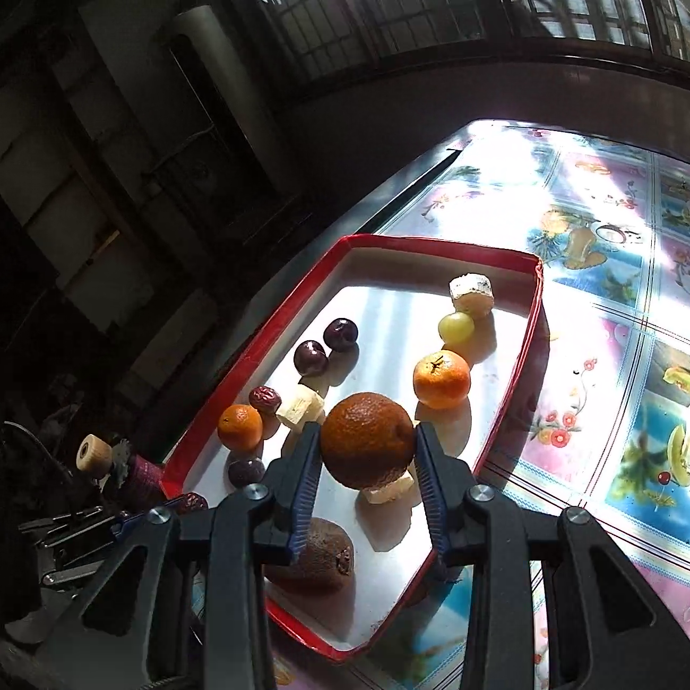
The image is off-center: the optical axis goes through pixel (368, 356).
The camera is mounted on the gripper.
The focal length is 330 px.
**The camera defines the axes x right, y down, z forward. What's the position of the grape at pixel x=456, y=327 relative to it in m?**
0.061, -0.016, 0.216

